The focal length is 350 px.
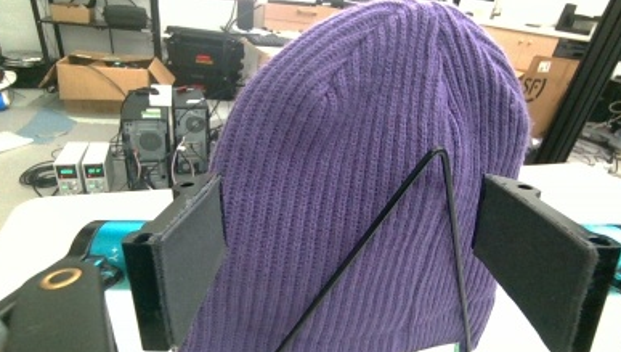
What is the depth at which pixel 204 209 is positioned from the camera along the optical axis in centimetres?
8.9

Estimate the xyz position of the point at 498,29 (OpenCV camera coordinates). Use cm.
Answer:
(156.7, -122.0, 286.3)

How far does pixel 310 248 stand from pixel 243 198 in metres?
0.04

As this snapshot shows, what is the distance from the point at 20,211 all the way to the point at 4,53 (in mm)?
2921

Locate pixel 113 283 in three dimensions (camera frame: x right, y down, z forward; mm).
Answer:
(-41, 22, 72)

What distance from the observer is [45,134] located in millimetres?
1909

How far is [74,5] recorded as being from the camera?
8.088 feet

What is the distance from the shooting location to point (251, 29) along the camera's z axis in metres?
1.67

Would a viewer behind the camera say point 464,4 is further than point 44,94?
Yes

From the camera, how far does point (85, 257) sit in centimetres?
7.5

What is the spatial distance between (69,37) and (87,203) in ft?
9.58

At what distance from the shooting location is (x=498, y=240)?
0.304ft

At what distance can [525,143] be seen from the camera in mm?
189

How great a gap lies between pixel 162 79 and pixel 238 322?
251.1 cm

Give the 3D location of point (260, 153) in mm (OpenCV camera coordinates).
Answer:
(-23, -10, 161)

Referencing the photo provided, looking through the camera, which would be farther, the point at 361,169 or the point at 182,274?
the point at 361,169

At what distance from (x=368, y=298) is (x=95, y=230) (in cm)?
14.0

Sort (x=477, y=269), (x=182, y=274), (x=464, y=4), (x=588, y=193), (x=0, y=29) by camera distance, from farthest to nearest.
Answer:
(x=464, y=4) > (x=0, y=29) > (x=588, y=193) > (x=477, y=269) > (x=182, y=274)

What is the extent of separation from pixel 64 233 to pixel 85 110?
7.345ft

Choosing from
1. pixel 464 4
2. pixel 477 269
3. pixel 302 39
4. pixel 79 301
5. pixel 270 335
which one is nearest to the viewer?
pixel 79 301

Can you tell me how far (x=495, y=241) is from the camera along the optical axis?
0.308 feet

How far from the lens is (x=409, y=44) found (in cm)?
15.9

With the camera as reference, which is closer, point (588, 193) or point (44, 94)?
point (588, 193)
